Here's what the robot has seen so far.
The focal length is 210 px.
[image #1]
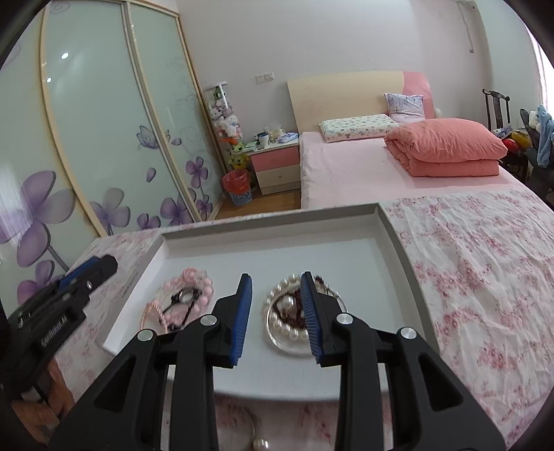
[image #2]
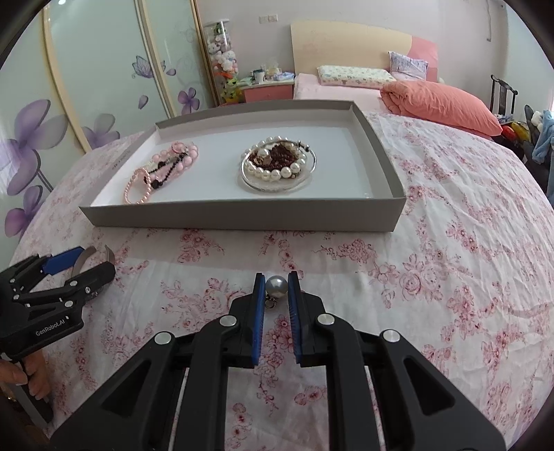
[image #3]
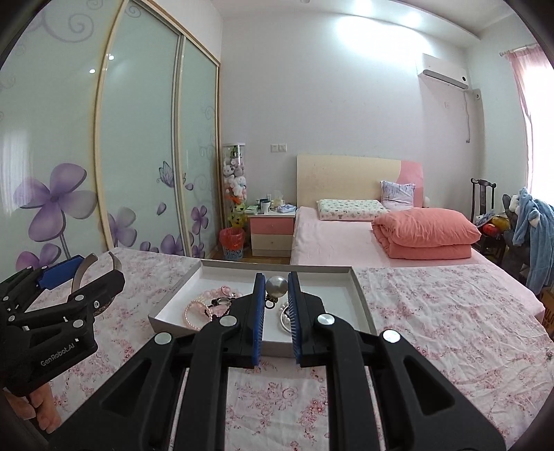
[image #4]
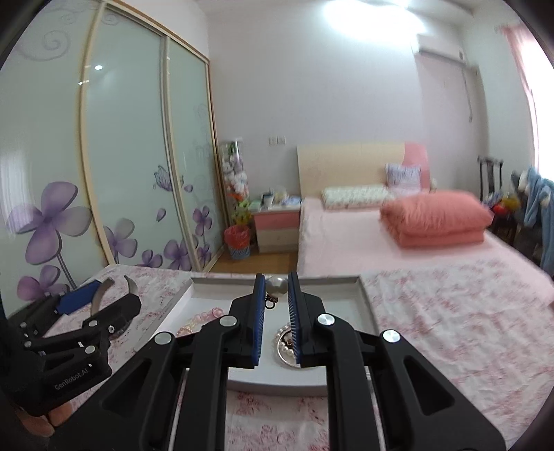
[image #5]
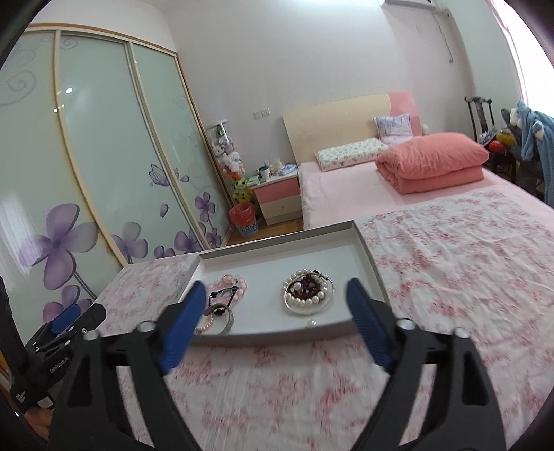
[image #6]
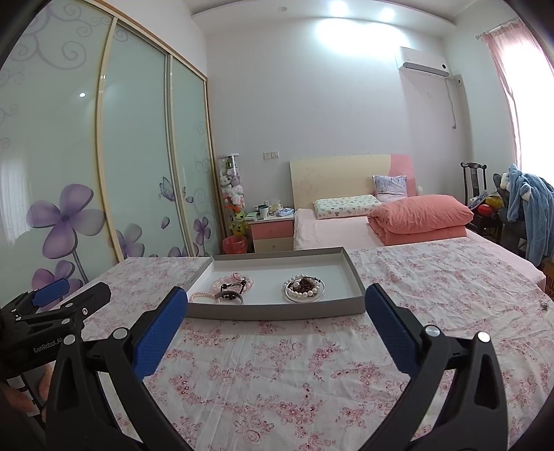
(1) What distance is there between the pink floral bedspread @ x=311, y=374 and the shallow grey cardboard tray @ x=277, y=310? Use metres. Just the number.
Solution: 0.12
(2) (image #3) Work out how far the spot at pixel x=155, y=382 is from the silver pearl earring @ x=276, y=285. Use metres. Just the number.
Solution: 0.09
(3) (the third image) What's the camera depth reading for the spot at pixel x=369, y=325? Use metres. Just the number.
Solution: 0.26
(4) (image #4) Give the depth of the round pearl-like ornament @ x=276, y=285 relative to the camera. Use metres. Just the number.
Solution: 0.12
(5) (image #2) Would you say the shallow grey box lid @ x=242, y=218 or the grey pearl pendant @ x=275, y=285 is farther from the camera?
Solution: shallow grey box lid
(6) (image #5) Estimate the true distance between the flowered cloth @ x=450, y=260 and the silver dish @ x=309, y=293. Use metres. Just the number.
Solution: 0.23
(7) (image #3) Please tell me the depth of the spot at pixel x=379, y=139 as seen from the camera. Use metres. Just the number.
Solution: 2.07
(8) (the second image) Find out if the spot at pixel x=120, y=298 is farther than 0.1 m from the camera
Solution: yep
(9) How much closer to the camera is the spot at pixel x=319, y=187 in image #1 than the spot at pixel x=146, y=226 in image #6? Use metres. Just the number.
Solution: 0.21
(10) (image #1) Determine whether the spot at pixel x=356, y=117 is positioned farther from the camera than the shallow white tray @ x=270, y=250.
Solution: yep
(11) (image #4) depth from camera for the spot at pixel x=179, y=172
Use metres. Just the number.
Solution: 1.56
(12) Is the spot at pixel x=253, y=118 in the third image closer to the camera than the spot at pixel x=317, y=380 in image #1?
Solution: nope
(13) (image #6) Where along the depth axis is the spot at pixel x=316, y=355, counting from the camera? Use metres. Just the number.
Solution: 0.24
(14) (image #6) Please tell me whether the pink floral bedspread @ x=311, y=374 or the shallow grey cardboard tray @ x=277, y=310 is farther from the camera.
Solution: shallow grey cardboard tray
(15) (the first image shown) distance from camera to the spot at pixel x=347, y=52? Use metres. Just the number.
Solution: 1.47
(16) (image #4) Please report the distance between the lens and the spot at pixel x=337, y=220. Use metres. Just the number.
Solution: 1.59
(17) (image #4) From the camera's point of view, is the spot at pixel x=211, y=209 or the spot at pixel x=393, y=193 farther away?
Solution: spot at pixel x=211, y=209
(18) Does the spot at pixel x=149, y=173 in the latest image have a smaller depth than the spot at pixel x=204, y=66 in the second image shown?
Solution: yep
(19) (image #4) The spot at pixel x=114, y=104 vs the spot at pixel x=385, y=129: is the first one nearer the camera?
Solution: yep
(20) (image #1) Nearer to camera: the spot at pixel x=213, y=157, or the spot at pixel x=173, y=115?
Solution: spot at pixel x=173, y=115
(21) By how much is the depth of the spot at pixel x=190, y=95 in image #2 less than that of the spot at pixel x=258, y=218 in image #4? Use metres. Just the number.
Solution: 0.55
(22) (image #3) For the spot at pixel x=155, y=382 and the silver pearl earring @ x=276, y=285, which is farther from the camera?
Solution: silver pearl earring @ x=276, y=285
